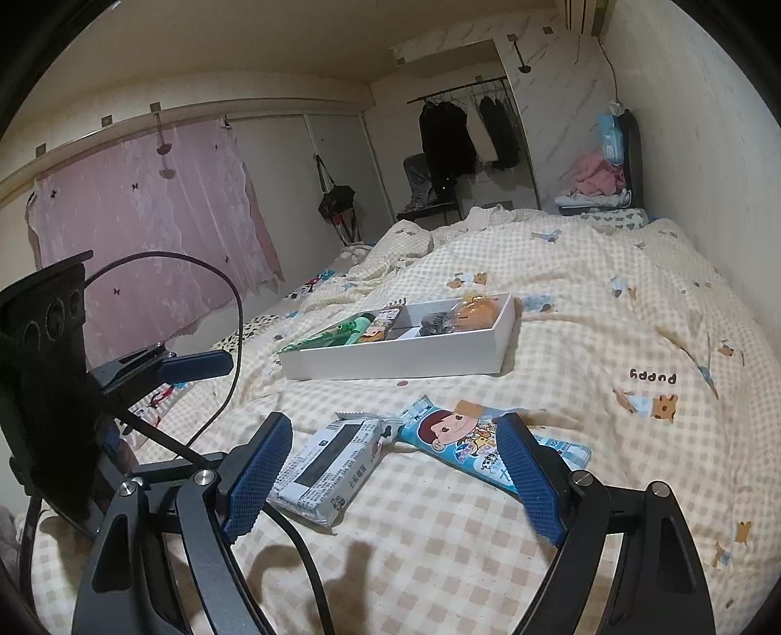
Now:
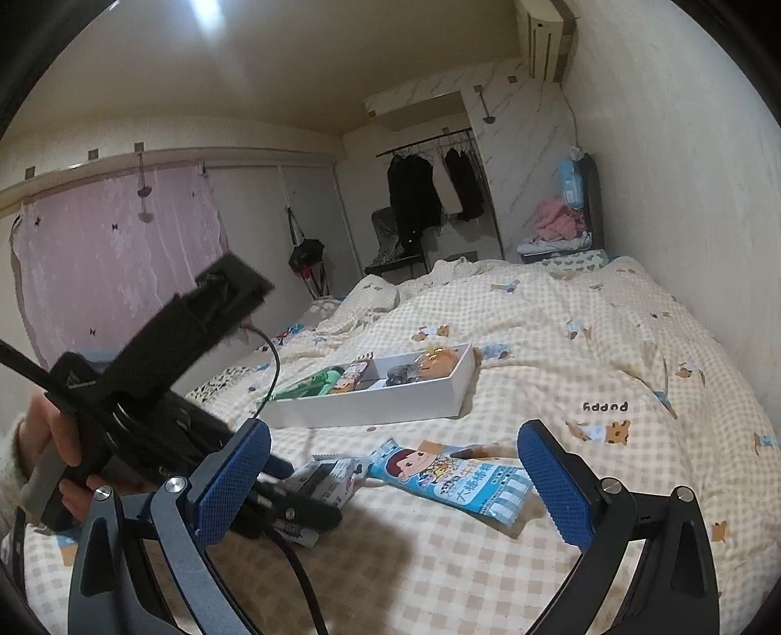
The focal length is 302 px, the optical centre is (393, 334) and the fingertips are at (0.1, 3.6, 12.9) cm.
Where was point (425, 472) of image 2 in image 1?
[464, 440]
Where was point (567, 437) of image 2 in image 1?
[614, 407]
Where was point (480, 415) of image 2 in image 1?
[523, 374]
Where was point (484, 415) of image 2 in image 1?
[528, 374]
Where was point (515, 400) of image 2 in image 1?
[561, 359]
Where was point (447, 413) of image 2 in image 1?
[488, 370]
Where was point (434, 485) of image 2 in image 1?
[474, 458]
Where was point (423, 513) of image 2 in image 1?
[459, 491]
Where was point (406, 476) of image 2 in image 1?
[441, 443]
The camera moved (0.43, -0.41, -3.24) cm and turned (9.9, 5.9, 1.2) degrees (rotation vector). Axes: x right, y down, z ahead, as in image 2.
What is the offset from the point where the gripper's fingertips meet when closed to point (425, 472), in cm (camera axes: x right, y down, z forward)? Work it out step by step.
Match in image 1: (464, 440)
Lens distortion: too large to triangulate
Estimated depth ~ 18.7 cm
Right of the camera ~ 2.2 cm
Down from the camera ~ 9.2 cm
From the fingertips = (right, down, depth) - fingertips = (2.2, 9.2, 18.7) - (0.1, 3.6, 12.9) = (2.1, 5.6, 5.8) cm
Between the fingers? no
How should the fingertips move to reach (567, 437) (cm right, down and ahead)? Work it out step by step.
Match in image 1: (614, 407)
Lens distortion: too large to triangulate
Estimated depth ~ 22.6 cm
Right of the camera ~ 15.5 cm
Down from the camera ~ 9.2 cm
From the fingertips = (right, down, depth) - fingertips = (15.5, 9.2, 22.6) - (0.1, 3.6, 12.9) = (15.4, 5.6, 9.7) cm
Between the fingers? no
